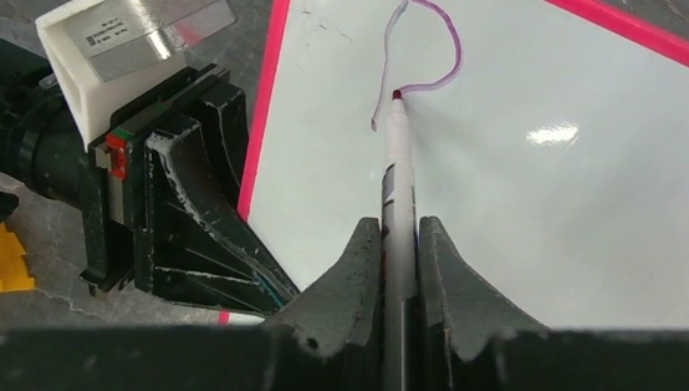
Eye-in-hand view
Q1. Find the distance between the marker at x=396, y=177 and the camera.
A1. I'd say 6 inches.

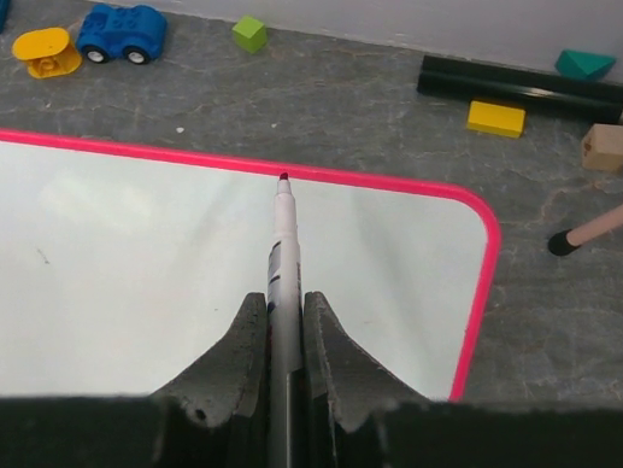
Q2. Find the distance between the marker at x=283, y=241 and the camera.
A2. I'd say 6 inches.

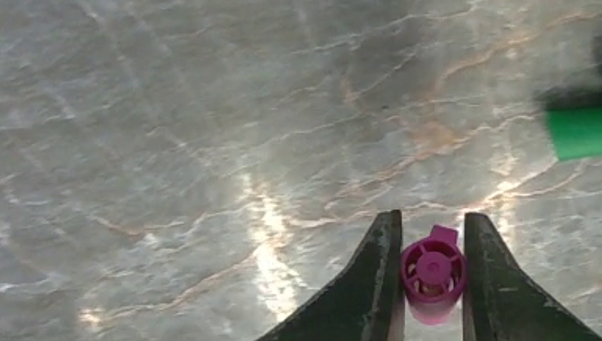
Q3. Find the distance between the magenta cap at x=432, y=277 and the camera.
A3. I'd say 5 inches.

